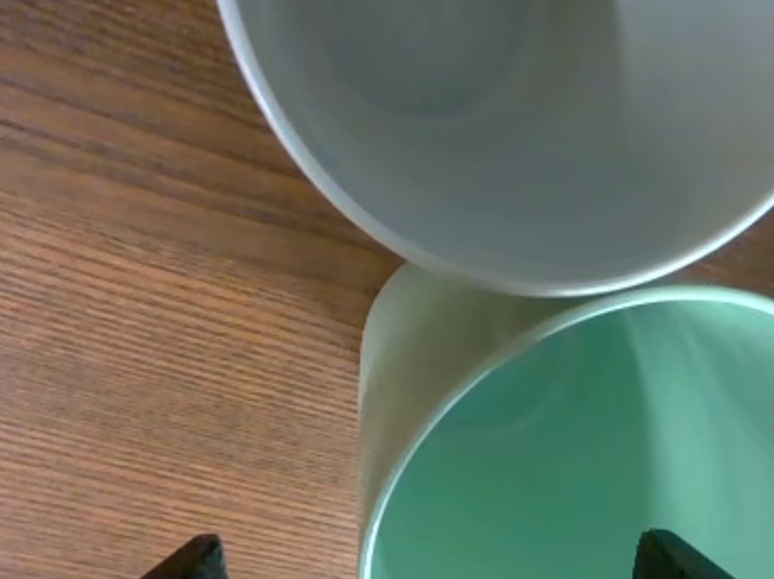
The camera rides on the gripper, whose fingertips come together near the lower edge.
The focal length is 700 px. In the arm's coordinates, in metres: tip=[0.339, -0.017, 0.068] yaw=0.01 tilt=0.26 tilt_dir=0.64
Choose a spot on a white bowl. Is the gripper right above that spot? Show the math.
White bowl: pixel (554, 99)
Where the gripper would land: (366, 365)
Gap right in the image ≈ 0.043 m
Gap up in the image ≈ 0.063 m
Image right, in the arm's axes = (cos(yaw), sin(yaw)) = (cos(0.01), sin(0.01)) = (1.000, 0.010)
Image up, in the arm's axes = (-sin(yaw), cos(yaw)) = (-0.010, 1.000)
Move = gap right · image right + gap up · image up = 0.043 · (1.000, 0.010) + 0.063 · (-0.010, 1.000) = (0.042, 0.063) m
Target = tip + move = (0.339, -0.017) + (0.042, 0.063) = (0.381, 0.046) m
Length of the move = √(0.042² + 0.063²) = 0.076 m
Lined up (within 0.02 m)? 0.076 ≥ 0.02, so no
